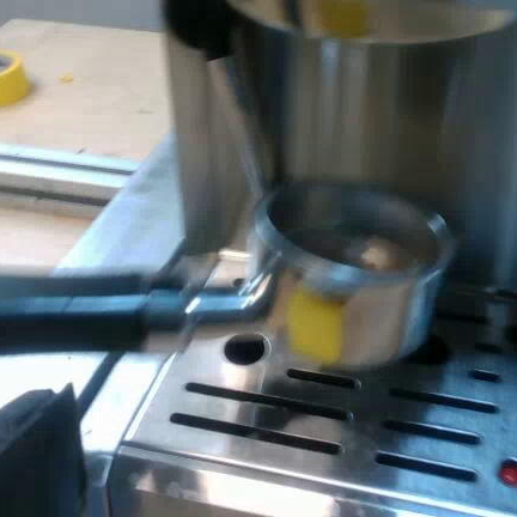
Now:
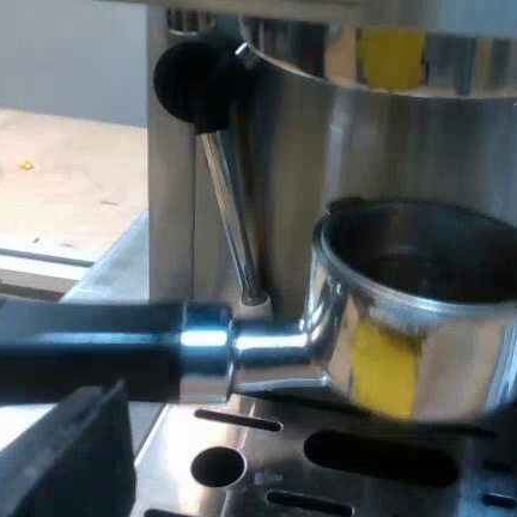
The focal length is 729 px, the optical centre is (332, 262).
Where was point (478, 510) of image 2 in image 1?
[465, 383]
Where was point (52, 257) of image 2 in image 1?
[96, 168]
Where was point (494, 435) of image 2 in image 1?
[486, 320]
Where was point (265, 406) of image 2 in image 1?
hidden
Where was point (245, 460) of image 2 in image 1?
[269, 341]
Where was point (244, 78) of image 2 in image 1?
hidden
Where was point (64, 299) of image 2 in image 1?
[107, 208]
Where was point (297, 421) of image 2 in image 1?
hidden
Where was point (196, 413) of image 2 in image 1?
hidden
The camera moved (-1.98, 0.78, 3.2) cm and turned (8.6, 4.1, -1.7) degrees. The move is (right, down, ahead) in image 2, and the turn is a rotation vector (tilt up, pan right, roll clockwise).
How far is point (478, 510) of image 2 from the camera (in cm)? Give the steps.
Same point in image 1: (465, 383)
Lens distortion: small
Without the rotation = (465, 383) rotated by (-8.6, -4.1, 1.7) degrees = (410, 501)
Parallax in x = 410 - 478 = -68 px
Pixels from centre = 410 - 332 = 78 px
Depth = (focal length × move right - pixels from centre × move ahead) / parallax = (729 × (-1.98) - 78 × 3.2) / (-68) = (-1443.42 - 249.6) / (-68) = -1693.02 / (-68) = 24.9 cm
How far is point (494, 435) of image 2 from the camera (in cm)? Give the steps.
Same point in image 1: (486, 320)
Lens distortion: small
Without the rotation = (486, 320) rotated by (-8.6, -4.1, 1.7) degrees = (432, 435)
Parallax in x = 432 - 494 = -62 px
Pixels from centre = 432 - 332 = 100 px
Depth = (focal length × move right - pixels from centre × move ahead) / parallax = (729 × (-1.98) - 100 × 3.2) / (-62) = (-1443.42 - 320) / (-62) = -1763.42 / (-62) = 28.4 cm
